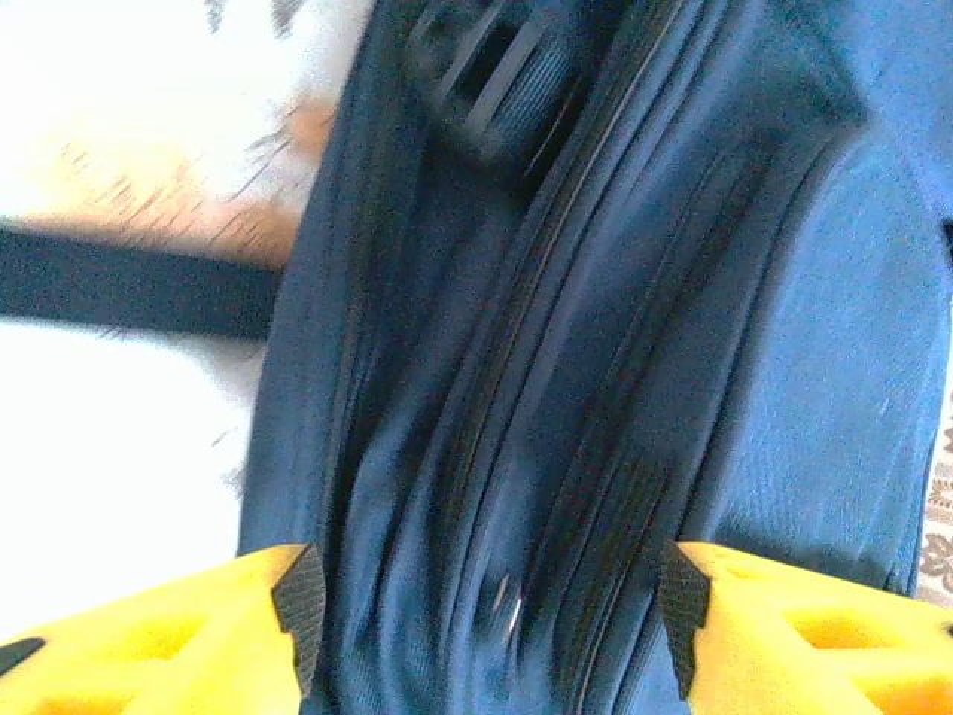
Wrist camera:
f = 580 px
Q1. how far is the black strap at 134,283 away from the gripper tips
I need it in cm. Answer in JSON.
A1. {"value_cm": 11.6}

